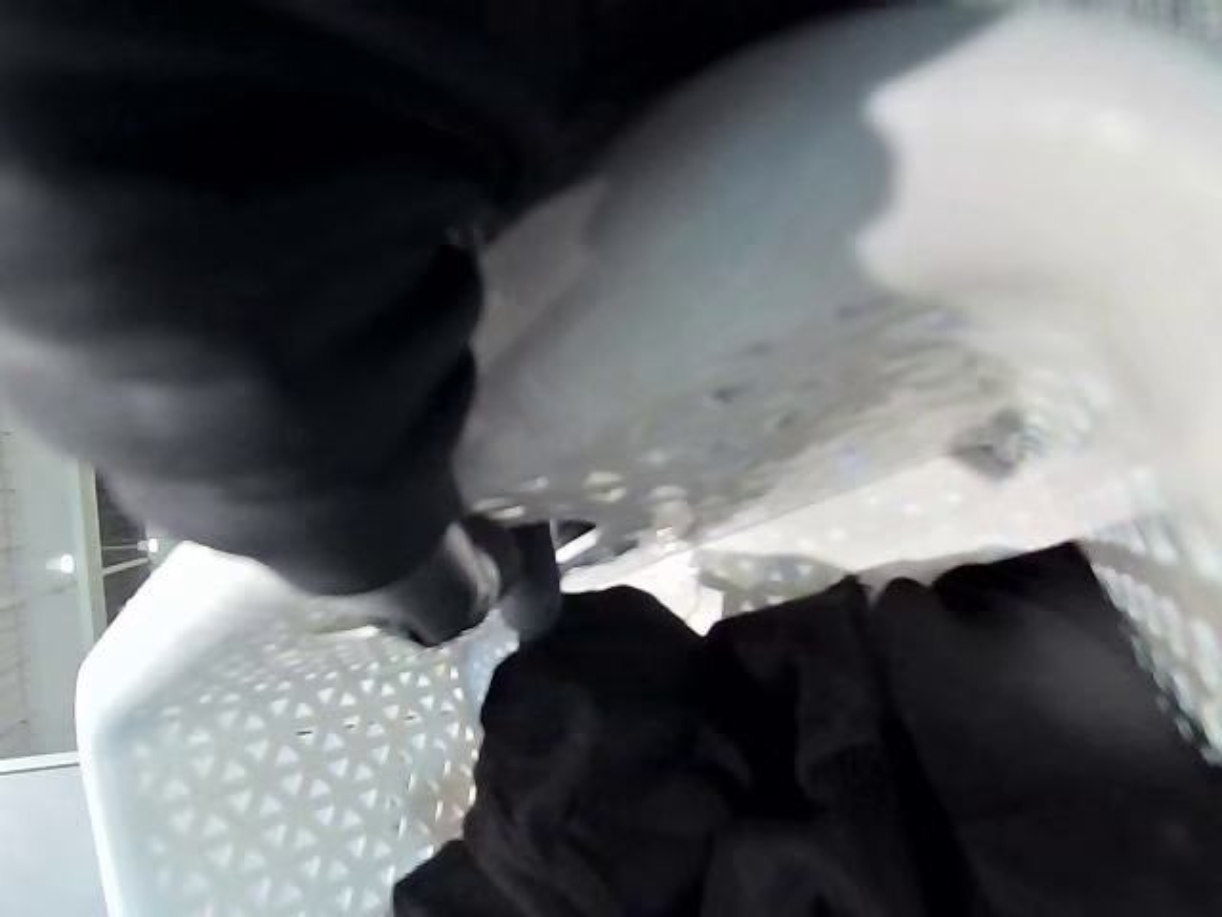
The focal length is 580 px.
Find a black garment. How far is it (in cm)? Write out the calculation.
Position in the image: (951, 749)
Edges: (487, 732), (1175, 732)
Span in pixels = 1175 - 487 = 688 px
True span ~ 16.1 cm
Depth = focal length * true span / span in pixels = 580 * 16.1 / 688 = 13.6 cm
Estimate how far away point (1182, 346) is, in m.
0.07
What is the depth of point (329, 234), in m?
0.04
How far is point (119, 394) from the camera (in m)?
0.05
